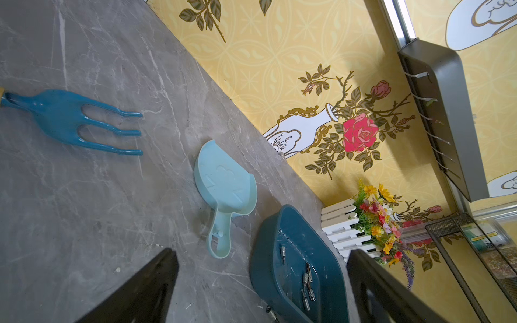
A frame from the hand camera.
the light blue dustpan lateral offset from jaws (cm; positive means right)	-6.5
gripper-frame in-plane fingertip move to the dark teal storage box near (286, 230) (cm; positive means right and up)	[6.1, -24.2]
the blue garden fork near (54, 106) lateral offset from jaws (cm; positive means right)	-22.4
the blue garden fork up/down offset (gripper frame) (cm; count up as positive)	4.5
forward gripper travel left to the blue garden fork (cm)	13.6
